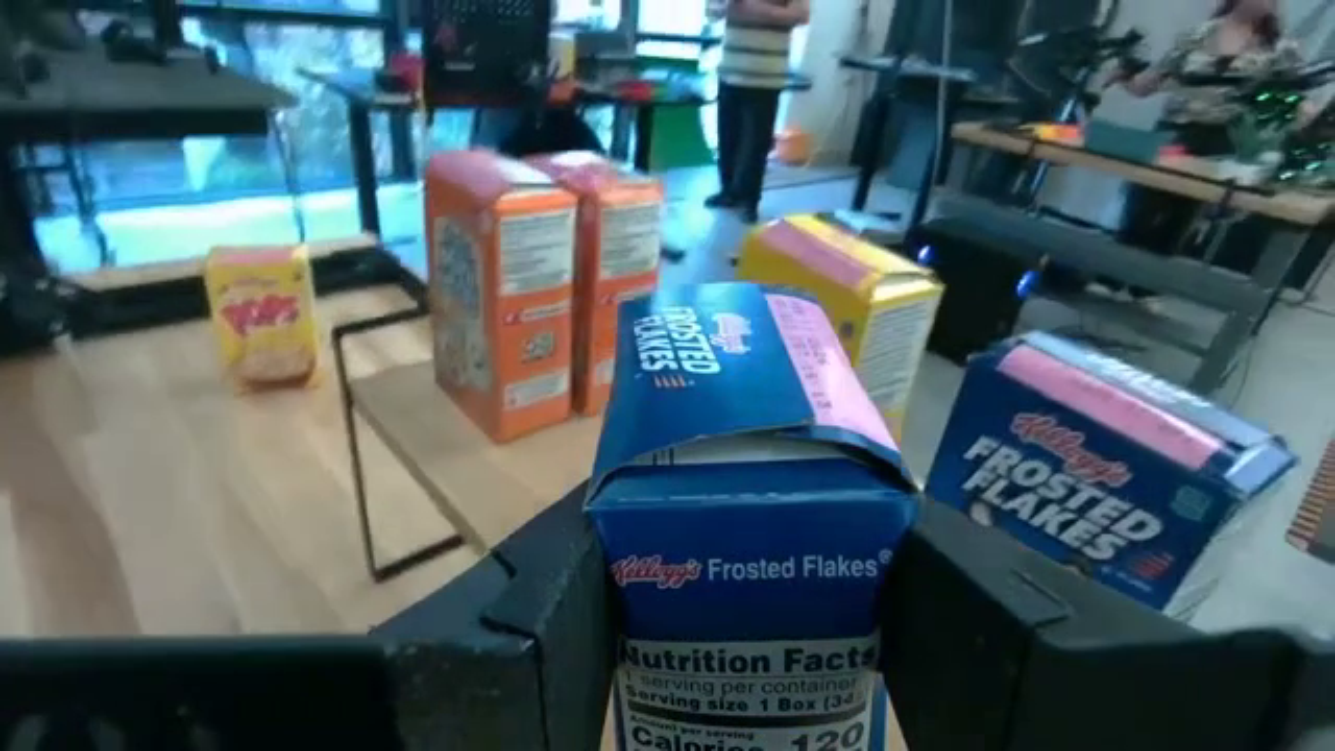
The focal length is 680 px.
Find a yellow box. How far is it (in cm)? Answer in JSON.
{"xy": [257, 278], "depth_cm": 55.7}
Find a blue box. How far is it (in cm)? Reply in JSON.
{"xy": [754, 497], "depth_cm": 8.1}
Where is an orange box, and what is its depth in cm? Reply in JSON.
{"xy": [497, 207], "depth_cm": 27.5}
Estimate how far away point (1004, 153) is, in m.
2.748
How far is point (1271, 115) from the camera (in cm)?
218.5
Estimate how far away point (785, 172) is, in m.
4.845
